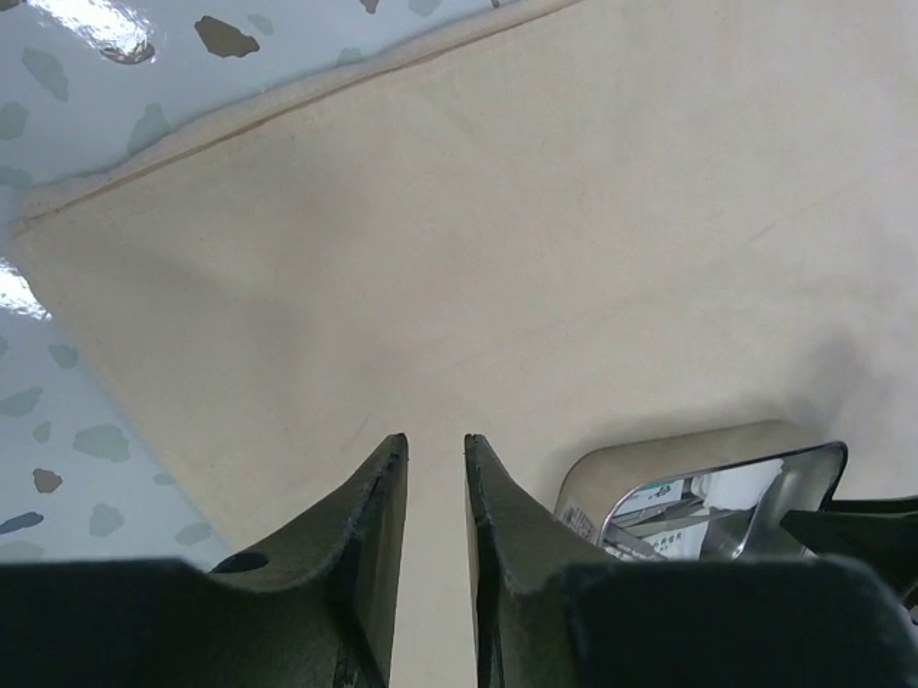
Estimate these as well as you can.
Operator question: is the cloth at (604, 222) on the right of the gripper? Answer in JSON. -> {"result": true}
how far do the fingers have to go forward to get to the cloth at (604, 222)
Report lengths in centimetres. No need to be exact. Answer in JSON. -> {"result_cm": 15}
